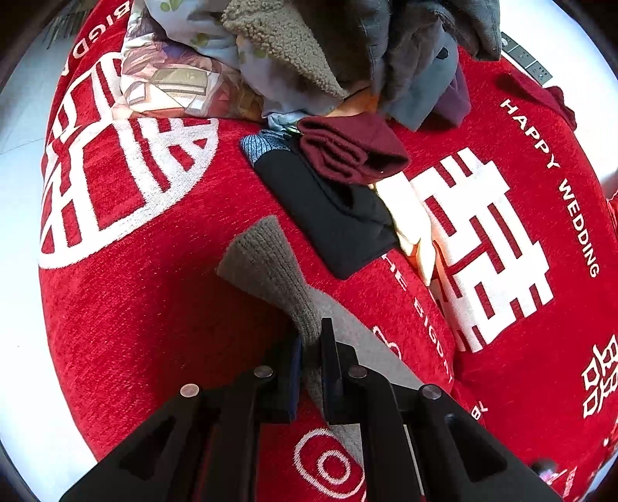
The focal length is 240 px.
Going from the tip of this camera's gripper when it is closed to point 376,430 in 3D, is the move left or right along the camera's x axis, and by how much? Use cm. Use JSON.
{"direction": "right", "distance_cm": 1.8}

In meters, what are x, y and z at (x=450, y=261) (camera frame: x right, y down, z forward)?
(0.241, -0.002, 0.361)

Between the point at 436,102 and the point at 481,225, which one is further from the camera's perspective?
the point at 481,225

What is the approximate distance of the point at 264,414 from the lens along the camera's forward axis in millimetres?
64

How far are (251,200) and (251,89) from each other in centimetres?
15.0

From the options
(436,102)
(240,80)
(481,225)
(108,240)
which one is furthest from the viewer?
(481,225)

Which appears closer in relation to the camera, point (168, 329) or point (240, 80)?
point (168, 329)

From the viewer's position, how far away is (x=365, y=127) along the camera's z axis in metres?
0.230

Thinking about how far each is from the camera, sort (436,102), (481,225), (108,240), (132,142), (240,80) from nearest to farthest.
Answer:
(108,240), (132,142), (240,80), (436,102), (481,225)

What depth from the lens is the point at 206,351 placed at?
0.425 ft

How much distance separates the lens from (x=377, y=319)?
9.91 inches

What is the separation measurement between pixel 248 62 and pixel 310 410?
12.32 inches

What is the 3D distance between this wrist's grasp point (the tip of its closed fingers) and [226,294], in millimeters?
62

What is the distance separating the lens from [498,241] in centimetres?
32.3

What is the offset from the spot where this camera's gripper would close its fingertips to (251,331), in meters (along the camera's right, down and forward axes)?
(-0.039, 0.011, 0.022)

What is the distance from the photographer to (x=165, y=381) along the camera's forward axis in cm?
10.6

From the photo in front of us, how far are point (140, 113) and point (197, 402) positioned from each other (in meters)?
0.254

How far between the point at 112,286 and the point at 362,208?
23.2 centimetres

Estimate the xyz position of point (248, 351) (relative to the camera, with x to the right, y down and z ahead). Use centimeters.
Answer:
(-4.0, 5.8, 14.5)

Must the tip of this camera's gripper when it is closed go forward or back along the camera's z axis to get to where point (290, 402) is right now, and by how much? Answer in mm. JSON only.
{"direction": "back", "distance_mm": 63}

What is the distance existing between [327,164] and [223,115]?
14.0 cm

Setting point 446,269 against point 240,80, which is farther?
point 446,269

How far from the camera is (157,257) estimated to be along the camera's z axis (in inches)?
5.32

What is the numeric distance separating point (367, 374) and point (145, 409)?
12.1 cm

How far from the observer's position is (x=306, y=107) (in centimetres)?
25.3

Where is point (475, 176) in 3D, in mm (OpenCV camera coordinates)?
(292, -153, 328)

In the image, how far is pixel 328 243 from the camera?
0.221 m
